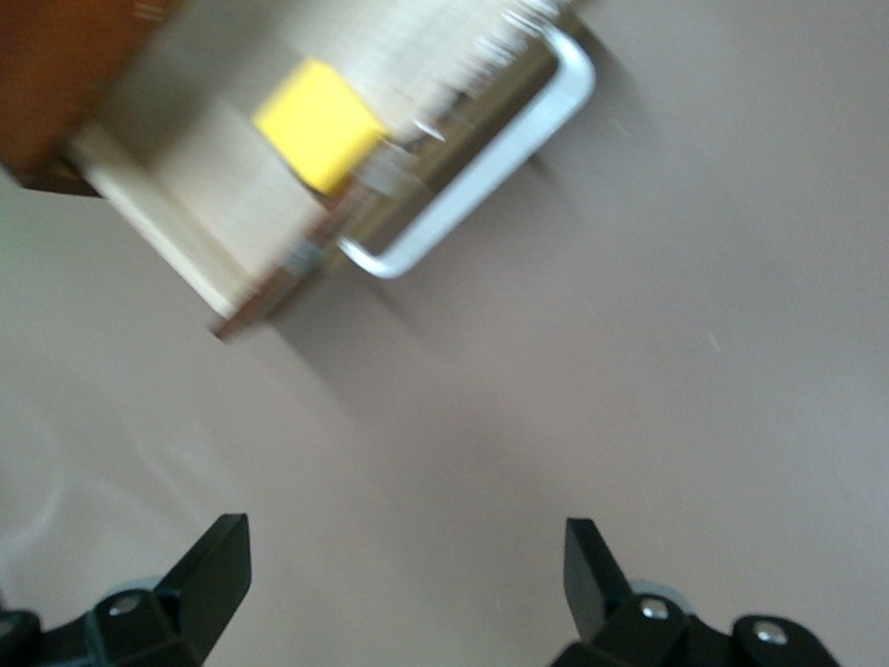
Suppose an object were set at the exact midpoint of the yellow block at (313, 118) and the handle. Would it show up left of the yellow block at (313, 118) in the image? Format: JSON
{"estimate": "no"}

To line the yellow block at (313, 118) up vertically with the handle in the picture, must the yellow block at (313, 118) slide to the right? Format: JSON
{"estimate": "yes"}

